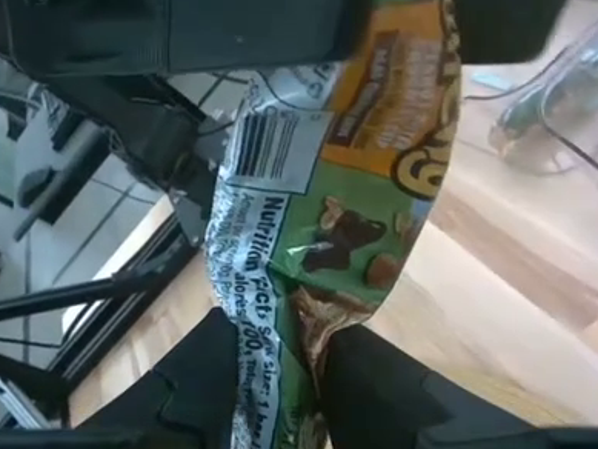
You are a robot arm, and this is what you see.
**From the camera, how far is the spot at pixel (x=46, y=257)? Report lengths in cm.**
about 321.2 cm

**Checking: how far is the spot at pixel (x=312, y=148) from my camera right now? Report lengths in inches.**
about 3.2 in

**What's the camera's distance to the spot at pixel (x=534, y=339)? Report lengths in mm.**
about 344 mm

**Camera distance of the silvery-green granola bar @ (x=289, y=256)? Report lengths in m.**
about 0.084 m

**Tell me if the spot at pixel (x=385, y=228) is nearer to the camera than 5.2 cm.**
no

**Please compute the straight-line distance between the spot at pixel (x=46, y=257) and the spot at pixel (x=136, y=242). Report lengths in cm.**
about 288.8 cm

